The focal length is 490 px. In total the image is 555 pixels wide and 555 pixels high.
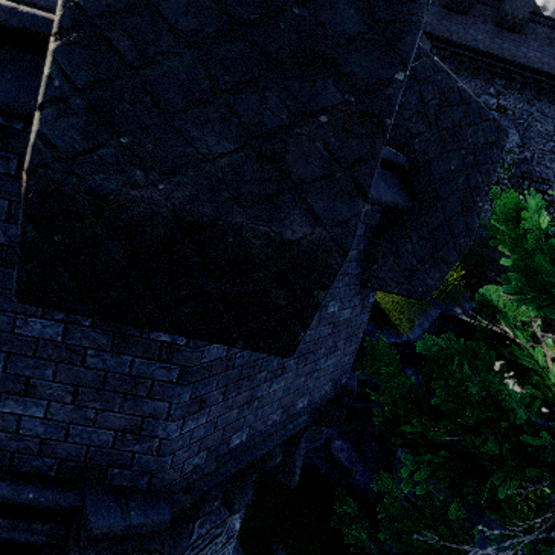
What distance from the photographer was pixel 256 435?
4.10m

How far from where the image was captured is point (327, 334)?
4.68 metres

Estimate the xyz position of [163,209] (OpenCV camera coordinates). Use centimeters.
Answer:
(-46, -27, 188)

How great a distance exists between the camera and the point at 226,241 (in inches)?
79.2

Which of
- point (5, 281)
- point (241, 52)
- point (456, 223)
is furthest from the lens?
point (456, 223)

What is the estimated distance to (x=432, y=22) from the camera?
80.7 feet

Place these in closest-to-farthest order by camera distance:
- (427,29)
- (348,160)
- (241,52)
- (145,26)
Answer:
(145,26), (241,52), (348,160), (427,29)

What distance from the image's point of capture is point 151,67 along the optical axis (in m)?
1.71

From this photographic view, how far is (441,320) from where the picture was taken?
15.8 metres

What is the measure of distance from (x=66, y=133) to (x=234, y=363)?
202cm

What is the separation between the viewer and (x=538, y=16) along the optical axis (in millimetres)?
25957

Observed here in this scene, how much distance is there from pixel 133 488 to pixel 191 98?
237cm

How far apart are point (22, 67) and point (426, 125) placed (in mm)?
3611

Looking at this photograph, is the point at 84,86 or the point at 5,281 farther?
the point at 5,281

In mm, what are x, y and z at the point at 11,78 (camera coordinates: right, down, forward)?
(-1257, -940, 2081)

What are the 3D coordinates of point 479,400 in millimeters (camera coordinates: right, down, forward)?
(1682, 1025, 4582)

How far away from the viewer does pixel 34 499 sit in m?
2.71

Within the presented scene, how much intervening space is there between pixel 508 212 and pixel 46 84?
5541 millimetres

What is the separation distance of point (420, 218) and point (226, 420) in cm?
270

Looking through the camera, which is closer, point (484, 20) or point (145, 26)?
point (145, 26)

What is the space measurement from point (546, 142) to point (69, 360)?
3136 cm

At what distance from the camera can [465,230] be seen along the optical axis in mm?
5040

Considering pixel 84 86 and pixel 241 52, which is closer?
pixel 84 86
